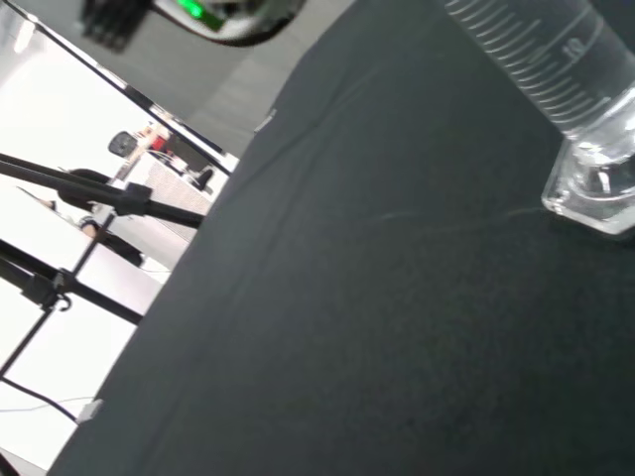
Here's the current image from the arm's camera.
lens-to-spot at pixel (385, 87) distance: 43.1 cm
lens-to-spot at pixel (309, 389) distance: 24.8 cm
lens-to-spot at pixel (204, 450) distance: 29.1 cm
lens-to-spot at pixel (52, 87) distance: 541.2 cm
